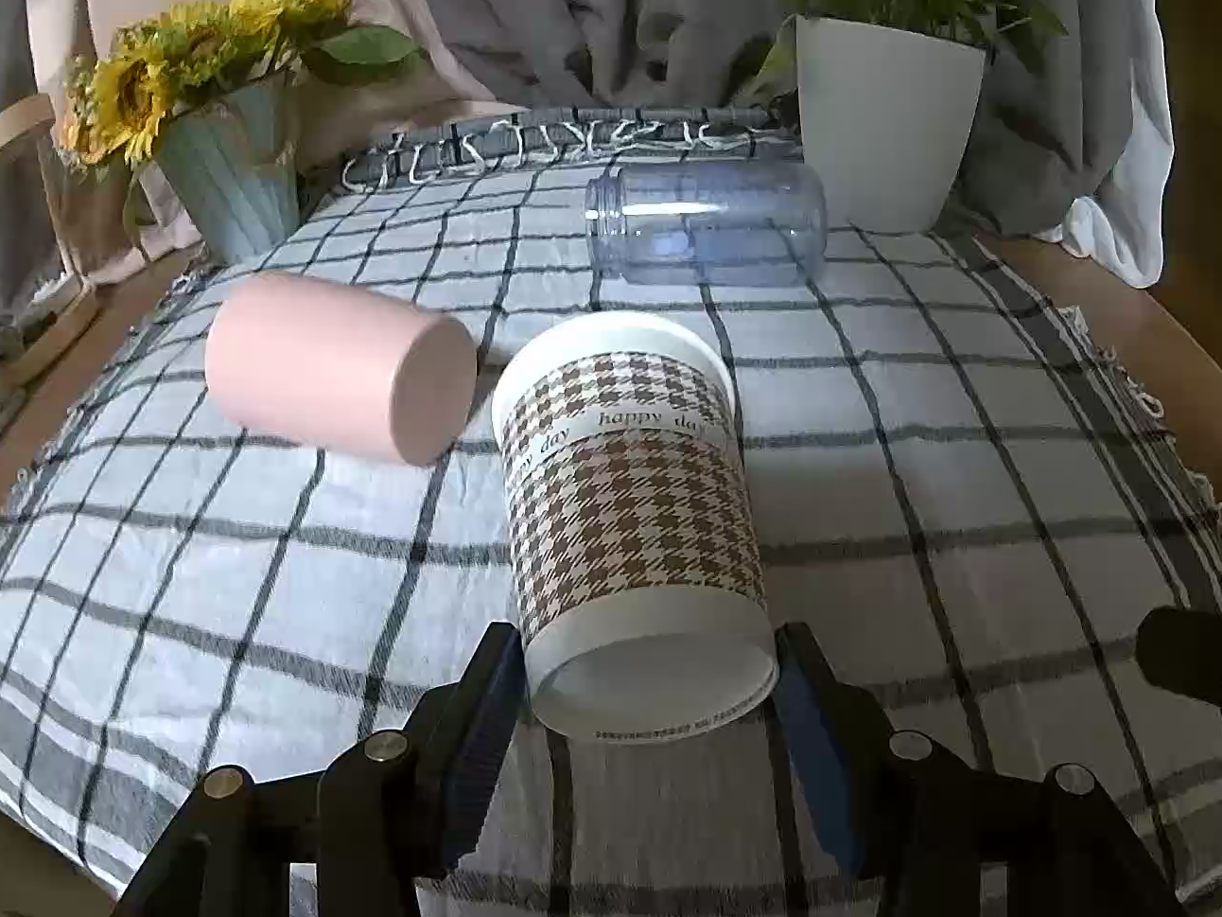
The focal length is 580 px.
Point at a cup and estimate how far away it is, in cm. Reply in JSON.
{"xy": [633, 509], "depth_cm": 10.9}
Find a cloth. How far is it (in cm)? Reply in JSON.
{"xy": [986, 452], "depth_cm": 20.8}
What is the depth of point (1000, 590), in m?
0.17
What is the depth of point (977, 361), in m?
0.25
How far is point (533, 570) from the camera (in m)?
0.11
